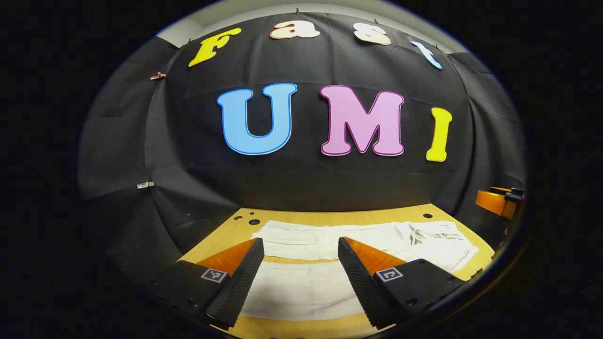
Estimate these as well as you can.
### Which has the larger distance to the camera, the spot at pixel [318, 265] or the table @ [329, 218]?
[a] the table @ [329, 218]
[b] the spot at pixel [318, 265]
[a] the table @ [329, 218]

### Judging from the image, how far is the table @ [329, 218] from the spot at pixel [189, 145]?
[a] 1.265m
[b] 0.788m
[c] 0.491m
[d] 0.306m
[b] 0.788m

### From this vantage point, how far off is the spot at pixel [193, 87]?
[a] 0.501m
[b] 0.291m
[a] 0.501m

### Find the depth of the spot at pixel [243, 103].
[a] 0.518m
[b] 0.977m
[a] 0.518m

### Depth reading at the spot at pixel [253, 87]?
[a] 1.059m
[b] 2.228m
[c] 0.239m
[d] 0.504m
[d] 0.504m

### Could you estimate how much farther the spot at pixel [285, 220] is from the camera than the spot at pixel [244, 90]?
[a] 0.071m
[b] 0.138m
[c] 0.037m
[b] 0.138m

